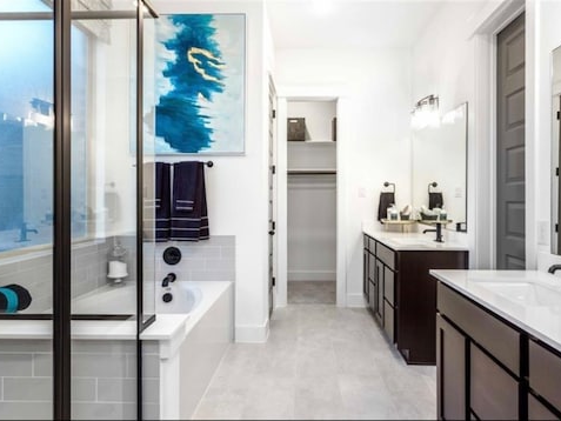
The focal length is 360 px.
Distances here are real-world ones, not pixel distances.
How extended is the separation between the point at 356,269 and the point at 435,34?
2152 mm

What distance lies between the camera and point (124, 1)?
5.12ft

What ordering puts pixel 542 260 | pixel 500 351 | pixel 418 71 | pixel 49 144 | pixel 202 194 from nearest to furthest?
1. pixel 500 351
2. pixel 49 144
3. pixel 542 260
4. pixel 202 194
5. pixel 418 71

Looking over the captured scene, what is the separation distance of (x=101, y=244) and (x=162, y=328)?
445 millimetres

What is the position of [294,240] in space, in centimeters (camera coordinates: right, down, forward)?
(19, 38, 454)

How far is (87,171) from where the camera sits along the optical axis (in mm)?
1427

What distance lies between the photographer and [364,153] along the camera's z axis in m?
3.40

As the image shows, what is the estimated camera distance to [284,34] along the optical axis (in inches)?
125

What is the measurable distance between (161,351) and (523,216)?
1960mm

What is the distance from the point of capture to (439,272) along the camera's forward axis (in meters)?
1.52

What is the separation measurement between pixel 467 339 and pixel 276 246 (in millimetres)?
2243

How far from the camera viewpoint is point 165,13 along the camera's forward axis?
2550 mm

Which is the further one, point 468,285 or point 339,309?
point 339,309

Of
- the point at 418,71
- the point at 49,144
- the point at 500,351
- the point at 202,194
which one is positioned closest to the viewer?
the point at 500,351

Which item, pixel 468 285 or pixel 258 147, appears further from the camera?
pixel 258 147

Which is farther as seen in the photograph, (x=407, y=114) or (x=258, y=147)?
(x=407, y=114)

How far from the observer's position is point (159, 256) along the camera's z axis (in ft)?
8.28

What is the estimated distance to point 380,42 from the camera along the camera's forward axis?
3.29 m

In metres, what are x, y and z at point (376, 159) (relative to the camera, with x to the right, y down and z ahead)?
(0.94, -0.50, 3.41)

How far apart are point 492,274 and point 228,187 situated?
1740mm

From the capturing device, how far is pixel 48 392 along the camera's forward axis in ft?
4.04

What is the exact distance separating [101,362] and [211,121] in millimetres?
1702

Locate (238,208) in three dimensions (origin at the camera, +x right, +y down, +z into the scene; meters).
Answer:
(-0.30, -0.01, 2.57)
